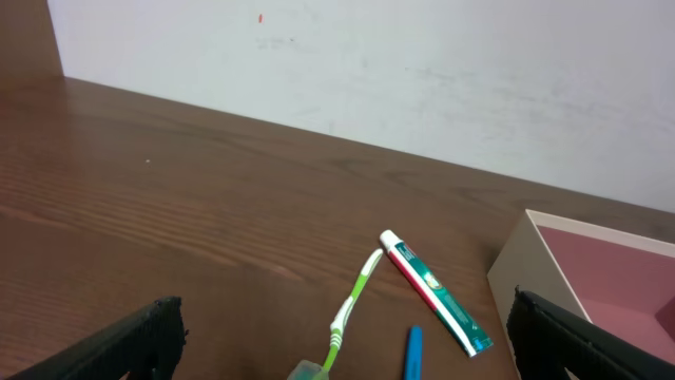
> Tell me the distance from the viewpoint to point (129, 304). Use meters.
I'd estimate 0.266 meters.
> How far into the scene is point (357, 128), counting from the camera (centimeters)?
That's 61.2 centimeters.
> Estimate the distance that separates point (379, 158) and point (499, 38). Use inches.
roughly 10.1 inches
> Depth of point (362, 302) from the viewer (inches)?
It's roughly 12.3 inches from the lens.
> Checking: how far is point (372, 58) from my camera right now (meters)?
0.551 meters from the camera.
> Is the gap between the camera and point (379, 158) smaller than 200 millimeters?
No.
